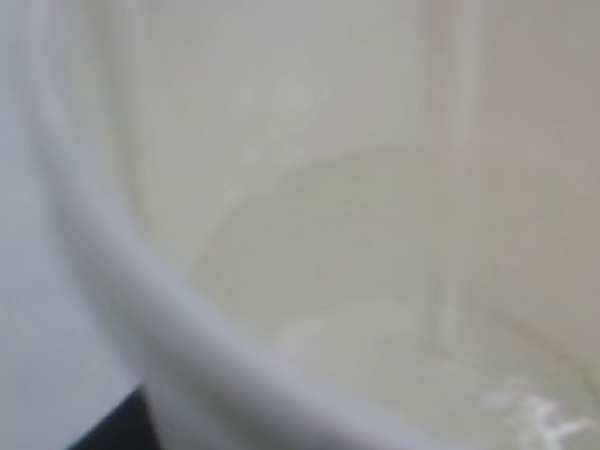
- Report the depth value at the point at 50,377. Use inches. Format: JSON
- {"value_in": 10.1}
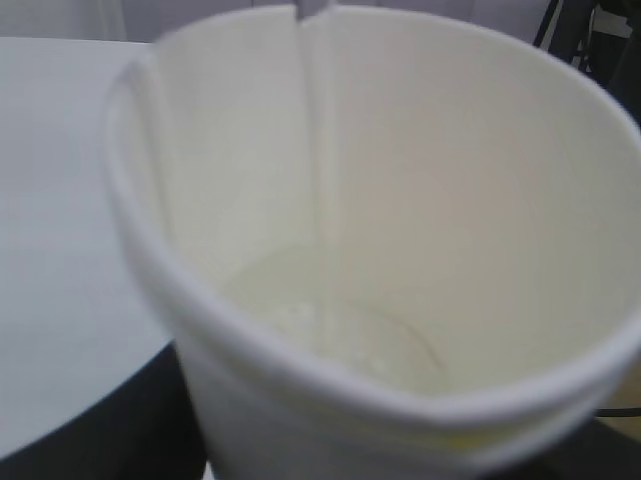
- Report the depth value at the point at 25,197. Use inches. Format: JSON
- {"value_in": 12.8}
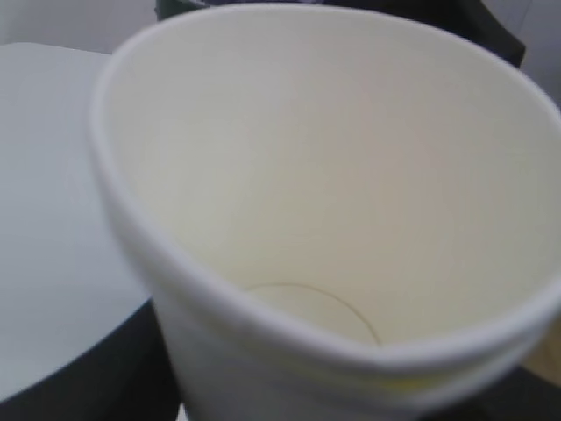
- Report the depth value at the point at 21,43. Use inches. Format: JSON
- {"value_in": 24.3}
